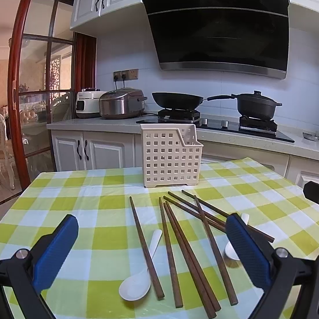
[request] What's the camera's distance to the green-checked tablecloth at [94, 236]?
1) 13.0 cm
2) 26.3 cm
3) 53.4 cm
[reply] 2
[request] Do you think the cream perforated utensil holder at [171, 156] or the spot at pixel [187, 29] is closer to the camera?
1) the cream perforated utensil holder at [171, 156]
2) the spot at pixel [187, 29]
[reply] 1
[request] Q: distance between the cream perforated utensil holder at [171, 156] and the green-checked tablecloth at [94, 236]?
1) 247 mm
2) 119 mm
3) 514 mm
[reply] 1
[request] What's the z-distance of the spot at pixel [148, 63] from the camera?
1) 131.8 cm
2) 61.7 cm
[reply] 1
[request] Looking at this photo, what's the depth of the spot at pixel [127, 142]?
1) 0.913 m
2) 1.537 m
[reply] 1
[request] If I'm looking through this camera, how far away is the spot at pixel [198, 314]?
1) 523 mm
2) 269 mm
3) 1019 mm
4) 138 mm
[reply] 4
